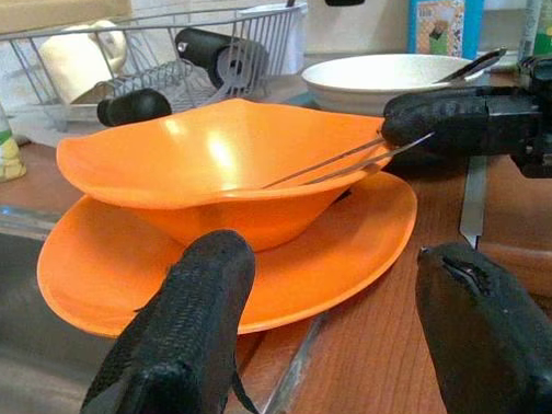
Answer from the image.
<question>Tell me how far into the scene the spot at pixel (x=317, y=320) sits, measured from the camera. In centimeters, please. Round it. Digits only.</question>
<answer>21</answer>
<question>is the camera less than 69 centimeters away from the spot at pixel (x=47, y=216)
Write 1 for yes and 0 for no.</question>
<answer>1</answer>
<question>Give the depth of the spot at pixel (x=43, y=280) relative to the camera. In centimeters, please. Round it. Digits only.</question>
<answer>22</answer>
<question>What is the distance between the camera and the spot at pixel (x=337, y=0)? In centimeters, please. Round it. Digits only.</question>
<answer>75</answer>
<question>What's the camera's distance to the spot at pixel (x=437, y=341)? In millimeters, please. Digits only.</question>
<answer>89</answer>
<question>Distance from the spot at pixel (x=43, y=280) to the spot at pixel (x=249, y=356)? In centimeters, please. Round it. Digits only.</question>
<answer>11</answer>
